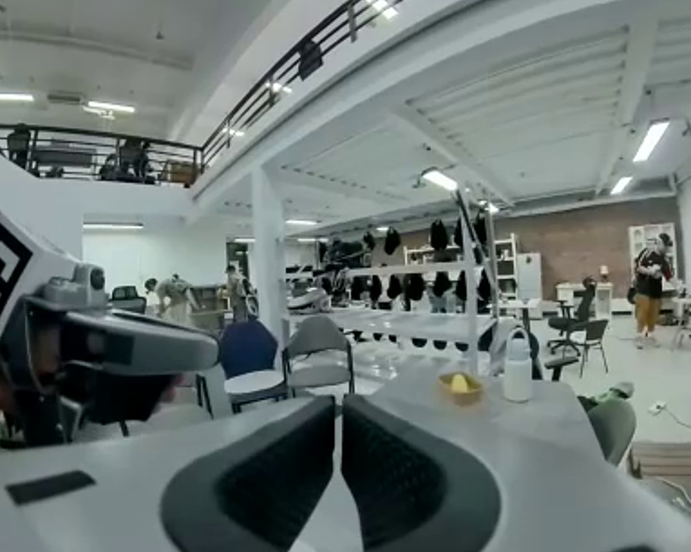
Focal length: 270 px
Question: Can you tell how far the spot at pixel 576,324 is from the camera (feet)?
Answer: 9.4

Question: what depth is the spot at pixel 143,268 at
Measure in feet.
Answer: 13.7

Question: Can you tell me whether the spot at pixel 409,397 or the spot at pixel 368,44 is closer to the camera?
Answer: spot at pixel 409,397

Question: In this picture, how far from the camera is the spot at pixel 561,473 (feet)?
Answer: 1.3

Question: Depth reading at the spot at pixel 105,306 (feet)?
Answer: 0.6

Question: Depth estimate for the spot at pixel 96,181, please. Measure in feet.
Answer: 10.7

